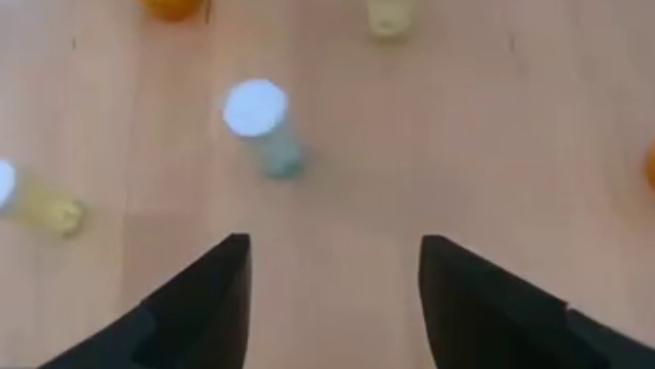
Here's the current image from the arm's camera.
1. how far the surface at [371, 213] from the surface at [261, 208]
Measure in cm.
They're about 5.5 centimetres apart.
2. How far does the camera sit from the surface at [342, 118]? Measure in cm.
28.4 centimetres or so.
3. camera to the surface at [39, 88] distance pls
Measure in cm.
Looks like 31.7 centimetres.
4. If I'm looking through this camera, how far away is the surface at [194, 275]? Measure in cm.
I'd say 8.5 centimetres.
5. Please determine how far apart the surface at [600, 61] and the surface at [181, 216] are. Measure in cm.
~22.4 centimetres
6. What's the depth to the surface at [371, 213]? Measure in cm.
Its depth is about 26.6 centimetres.
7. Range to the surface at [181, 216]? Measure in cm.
27.8 centimetres or so.
